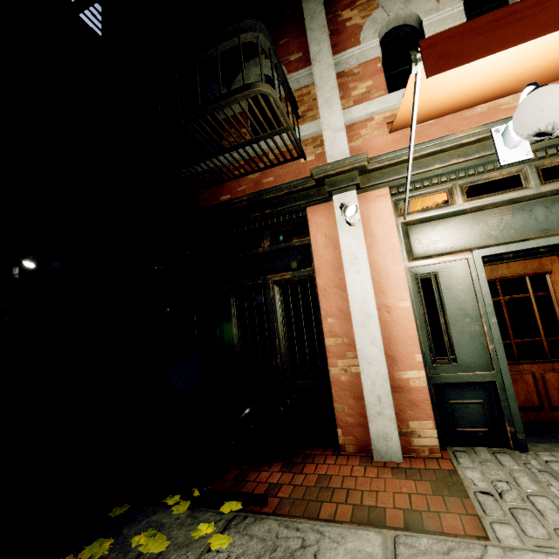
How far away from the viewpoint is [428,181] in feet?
11.1

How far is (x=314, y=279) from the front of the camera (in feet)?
12.6

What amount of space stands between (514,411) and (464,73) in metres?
3.17

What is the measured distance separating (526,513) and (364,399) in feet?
4.96

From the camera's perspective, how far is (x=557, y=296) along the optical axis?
377 centimetres

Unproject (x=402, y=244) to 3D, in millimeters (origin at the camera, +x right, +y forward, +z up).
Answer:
(1520, 3463, 427)

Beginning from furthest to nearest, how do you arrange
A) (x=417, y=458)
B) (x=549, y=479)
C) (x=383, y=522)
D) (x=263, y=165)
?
(x=263, y=165) > (x=417, y=458) > (x=549, y=479) > (x=383, y=522)

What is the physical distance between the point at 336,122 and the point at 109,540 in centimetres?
483

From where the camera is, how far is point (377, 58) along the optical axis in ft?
12.3

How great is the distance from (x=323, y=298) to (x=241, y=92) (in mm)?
2421

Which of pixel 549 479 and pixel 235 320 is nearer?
pixel 549 479

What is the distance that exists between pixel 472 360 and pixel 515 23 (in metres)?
2.92

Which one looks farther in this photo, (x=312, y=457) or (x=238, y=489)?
(x=312, y=457)

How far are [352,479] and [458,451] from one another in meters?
1.23

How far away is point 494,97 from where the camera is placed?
9.95 feet

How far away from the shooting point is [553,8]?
54.7 inches

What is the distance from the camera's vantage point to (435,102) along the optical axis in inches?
103

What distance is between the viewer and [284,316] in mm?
3992

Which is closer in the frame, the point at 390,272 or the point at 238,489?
the point at 238,489

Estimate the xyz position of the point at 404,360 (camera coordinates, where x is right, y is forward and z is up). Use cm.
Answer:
(143, 318, -92)

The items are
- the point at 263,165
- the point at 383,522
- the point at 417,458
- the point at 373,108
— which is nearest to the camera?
the point at 383,522

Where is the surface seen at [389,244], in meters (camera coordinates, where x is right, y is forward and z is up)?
(1.33, 3.39, 0.42)

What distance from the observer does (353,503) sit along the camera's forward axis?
7.77ft
